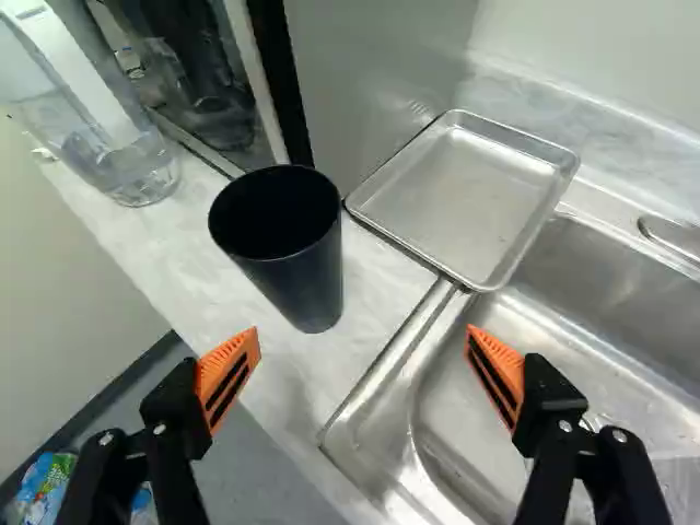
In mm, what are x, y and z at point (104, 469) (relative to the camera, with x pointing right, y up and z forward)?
(-90, -69, 89)

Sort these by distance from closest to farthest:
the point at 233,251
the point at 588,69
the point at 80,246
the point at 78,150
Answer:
1. the point at 233,251
2. the point at 78,150
3. the point at 588,69
4. the point at 80,246

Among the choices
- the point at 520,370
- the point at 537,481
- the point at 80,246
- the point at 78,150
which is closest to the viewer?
the point at 537,481

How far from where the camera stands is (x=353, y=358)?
11.33 inches

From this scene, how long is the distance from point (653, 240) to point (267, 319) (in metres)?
0.541

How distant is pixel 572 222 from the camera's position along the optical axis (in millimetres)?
392

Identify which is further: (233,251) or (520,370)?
(233,251)

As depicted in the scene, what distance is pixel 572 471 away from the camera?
3.46 inches

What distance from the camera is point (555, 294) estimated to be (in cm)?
48.0

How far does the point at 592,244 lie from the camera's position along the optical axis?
39.5cm

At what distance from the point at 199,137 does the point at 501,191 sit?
48.7cm

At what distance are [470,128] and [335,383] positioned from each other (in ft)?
1.632

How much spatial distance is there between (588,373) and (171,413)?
61.6cm

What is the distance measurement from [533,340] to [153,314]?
4.108ft

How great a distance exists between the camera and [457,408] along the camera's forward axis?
0.446 m

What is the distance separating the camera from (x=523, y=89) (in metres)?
0.423

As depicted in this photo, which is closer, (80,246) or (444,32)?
(444,32)

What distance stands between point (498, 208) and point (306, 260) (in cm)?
34.0

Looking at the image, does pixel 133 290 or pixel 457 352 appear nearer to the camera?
pixel 457 352

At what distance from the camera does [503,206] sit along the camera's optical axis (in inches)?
15.42

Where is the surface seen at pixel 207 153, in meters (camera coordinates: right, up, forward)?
(-0.238, 0.188, 0.407)

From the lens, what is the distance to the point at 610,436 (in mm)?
98

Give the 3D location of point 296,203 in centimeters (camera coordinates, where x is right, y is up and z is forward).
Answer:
(-5.4, 6.0, 22.5)
